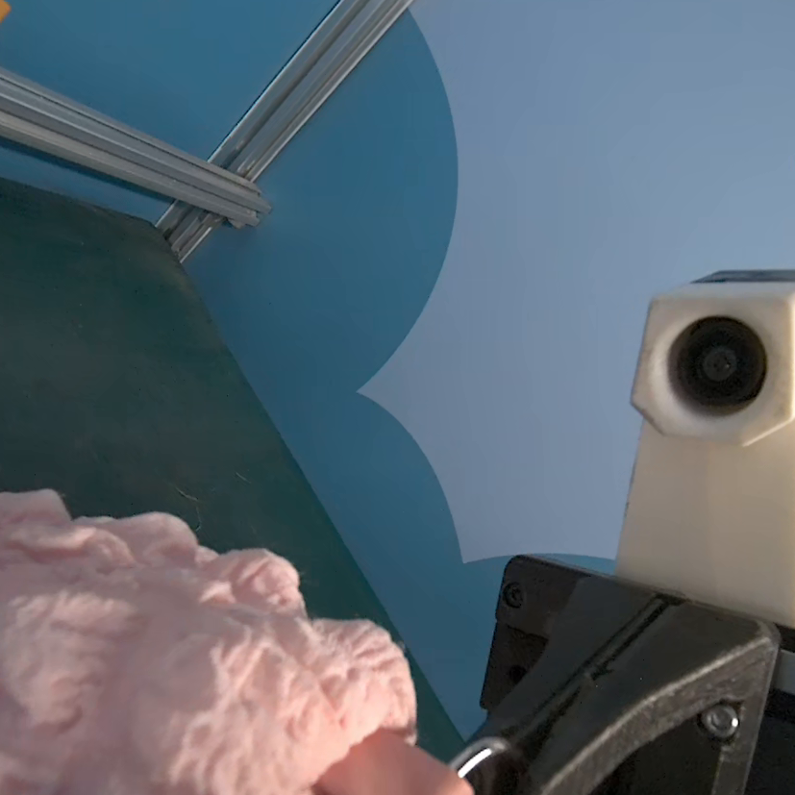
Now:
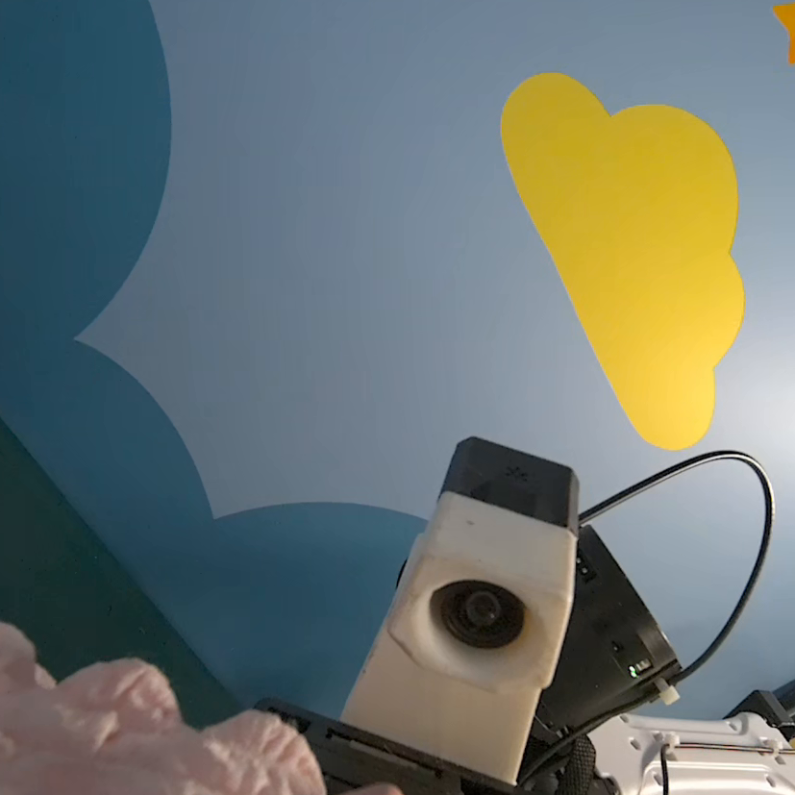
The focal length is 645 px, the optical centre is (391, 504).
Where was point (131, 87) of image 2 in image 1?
[423, 173]
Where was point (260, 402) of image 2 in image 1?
[517, 451]
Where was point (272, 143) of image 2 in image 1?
[545, 205]
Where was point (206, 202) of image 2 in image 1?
[479, 264]
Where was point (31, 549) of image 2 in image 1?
[305, 568]
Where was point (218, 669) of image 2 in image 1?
[457, 720]
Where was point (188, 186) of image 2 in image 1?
[465, 251]
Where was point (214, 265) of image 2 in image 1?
[482, 322]
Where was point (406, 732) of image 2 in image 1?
moved
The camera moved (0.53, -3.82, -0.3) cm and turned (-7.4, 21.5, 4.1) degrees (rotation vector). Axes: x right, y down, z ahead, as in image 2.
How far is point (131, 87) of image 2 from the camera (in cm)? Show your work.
In image 1: (423, 173)
Lens distortion: small, but non-square pixels can throw off triangulation
Depth ≈ 54.3 cm
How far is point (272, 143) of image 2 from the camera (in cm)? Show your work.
In image 1: (545, 205)
Lens distortion: small, but non-square pixels can throw off triangulation
Depth ≈ 56.0 cm
